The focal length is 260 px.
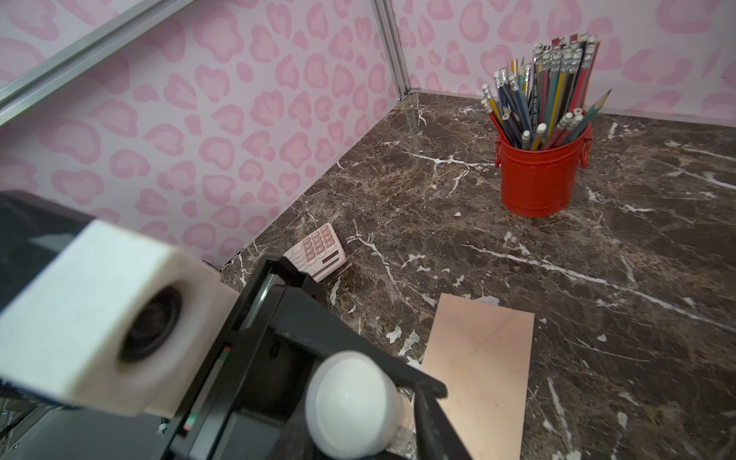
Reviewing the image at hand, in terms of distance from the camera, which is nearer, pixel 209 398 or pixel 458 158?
pixel 209 398

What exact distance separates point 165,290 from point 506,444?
324 millimetres

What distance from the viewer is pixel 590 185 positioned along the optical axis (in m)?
0.375

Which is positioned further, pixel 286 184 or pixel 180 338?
pixel 286 184

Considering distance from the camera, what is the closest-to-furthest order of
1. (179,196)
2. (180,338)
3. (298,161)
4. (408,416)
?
(180,338), (408,416), (179,196), (298,161)

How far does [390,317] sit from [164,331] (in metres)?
0.336

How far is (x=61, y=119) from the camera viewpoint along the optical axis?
16.85 inches

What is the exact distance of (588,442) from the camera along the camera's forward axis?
23.5 centimetres

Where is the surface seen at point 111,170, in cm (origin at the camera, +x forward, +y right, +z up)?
(48.9, -48.2, 10.7)

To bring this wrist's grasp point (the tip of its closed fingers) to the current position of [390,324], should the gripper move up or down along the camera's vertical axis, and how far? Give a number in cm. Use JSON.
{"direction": "down", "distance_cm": 7.6}

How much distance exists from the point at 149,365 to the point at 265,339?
2.10 inches

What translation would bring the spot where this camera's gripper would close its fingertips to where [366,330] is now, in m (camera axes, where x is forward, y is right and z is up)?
(0.286, 0.002, -0.087)

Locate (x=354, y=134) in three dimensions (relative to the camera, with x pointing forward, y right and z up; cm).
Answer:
(77.7, -3.6, 27.0)

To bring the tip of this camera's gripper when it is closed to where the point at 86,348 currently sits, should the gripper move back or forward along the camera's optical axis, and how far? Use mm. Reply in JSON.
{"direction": "back", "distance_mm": 47}

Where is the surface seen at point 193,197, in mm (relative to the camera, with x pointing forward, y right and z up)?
(586, -392, 71)

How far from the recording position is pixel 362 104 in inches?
29.61

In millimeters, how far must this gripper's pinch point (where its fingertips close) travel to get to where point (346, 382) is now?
16

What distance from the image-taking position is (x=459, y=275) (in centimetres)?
37.4

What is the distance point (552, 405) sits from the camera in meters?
0.258

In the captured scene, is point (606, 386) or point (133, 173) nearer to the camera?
point (606, 386)

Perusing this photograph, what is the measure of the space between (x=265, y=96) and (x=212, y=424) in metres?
0.639

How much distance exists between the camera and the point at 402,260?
0.425 metres

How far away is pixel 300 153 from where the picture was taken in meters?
0.700

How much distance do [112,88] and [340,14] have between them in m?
0.492

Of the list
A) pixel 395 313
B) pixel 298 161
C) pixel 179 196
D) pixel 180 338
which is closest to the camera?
pixel 180 338

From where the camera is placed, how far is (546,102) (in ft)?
1.004

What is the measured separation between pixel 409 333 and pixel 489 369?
102 mm
